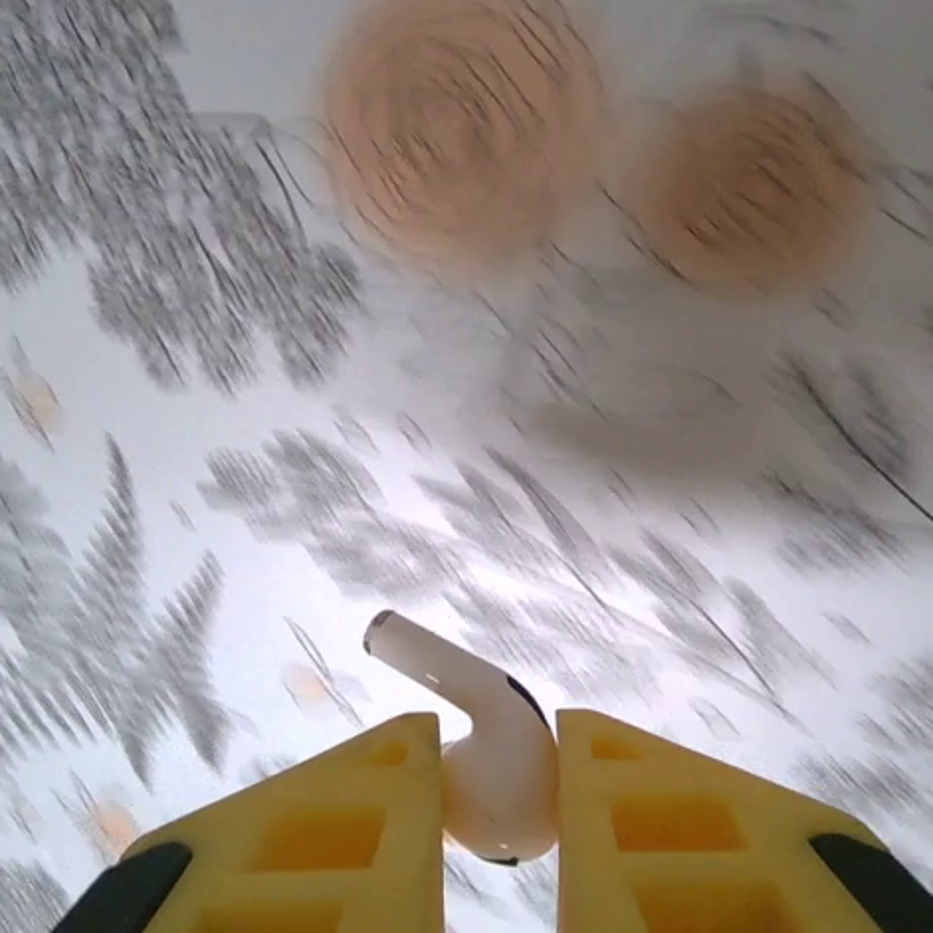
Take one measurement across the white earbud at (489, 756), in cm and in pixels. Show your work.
Actual span ~ 3.0 cm
Endpoints: (432, 631), (536, 858)
Span in pixels = sqrt((536 - 432)**2 + (858 - 631)**2) = 250 px
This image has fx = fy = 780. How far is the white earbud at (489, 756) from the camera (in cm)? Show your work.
Depth = focal length * actual span / span in pixels = 780 * 3.0 / 250 = 9.4 cm
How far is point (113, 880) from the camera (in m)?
0.06
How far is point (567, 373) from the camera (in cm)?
12.0
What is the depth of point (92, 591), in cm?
15.4
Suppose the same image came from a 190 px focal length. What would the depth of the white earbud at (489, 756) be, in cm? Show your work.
Depth = focal length * actual span / span in pixels = 190 * 3.0 / 250 = 2.3 cm
